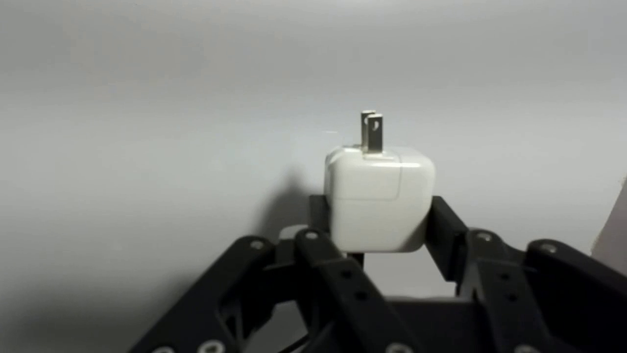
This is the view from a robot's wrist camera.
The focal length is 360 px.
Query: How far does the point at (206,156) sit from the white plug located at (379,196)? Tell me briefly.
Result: Somewhere around 12.6 centimetres.
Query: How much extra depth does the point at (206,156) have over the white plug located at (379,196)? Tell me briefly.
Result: by 8.0 centimetres
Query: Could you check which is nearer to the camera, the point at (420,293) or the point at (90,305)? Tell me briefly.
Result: Looks like the point at (90,305).
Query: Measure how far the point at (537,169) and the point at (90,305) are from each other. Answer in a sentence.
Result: My estimate is 32.7 centimetres.
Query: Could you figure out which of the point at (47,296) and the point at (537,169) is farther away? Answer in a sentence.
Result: The more distant is the point at (537,169).
